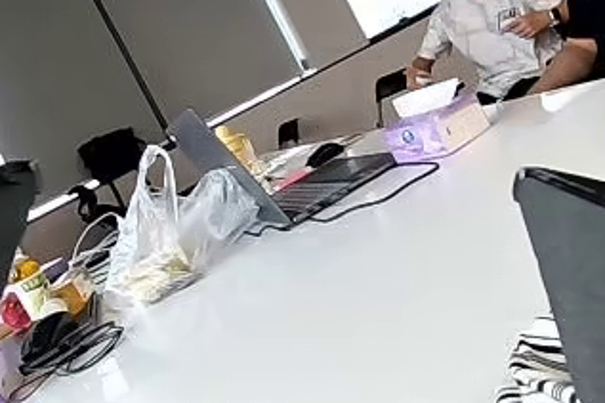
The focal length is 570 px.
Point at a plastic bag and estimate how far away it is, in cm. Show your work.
Pixel: (172, 237)
Opposite edges: (124, 217), (220, 249)
Apparent size = √((220 − 124)² + (249 − 217)²) = 101 px
True size ≈ 16.2 cm
Depth = focal length × true size ÷ apparent size = 570 × 16.2 ÷ 101 = 91.4 cm
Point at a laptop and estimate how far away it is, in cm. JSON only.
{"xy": [216, 153], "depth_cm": 96.4}
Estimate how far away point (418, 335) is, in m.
0.417
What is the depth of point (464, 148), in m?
0.842
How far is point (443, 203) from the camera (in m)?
0.666
